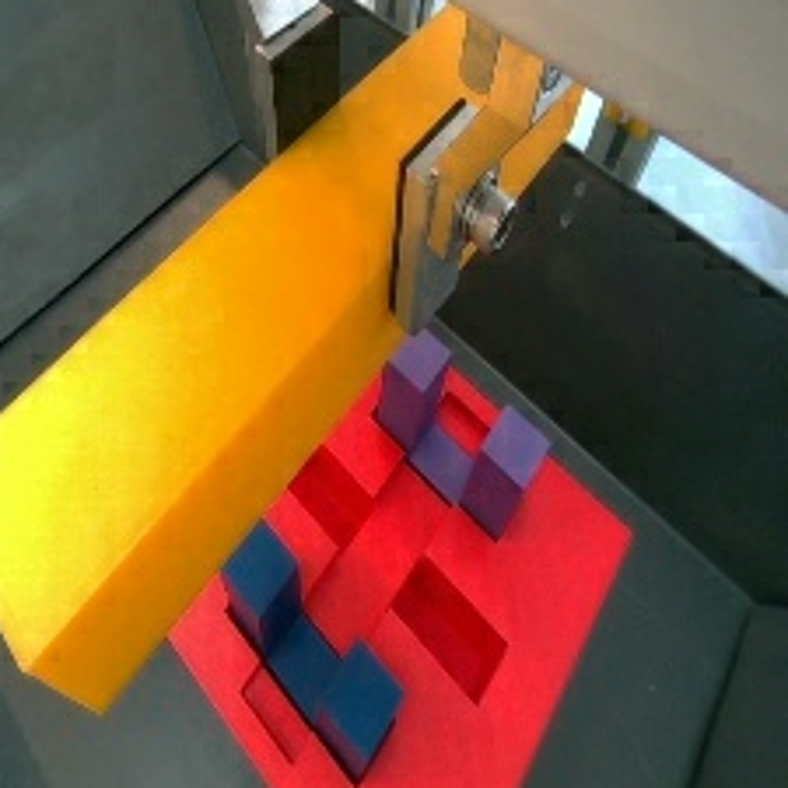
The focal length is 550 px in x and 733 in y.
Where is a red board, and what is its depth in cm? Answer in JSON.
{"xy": [481, 635], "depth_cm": 33.8}
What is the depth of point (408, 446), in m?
0.371
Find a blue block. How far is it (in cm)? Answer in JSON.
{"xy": [362, 702], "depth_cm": 25.4}
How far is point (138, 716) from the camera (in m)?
0.346
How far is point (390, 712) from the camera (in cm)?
25.1
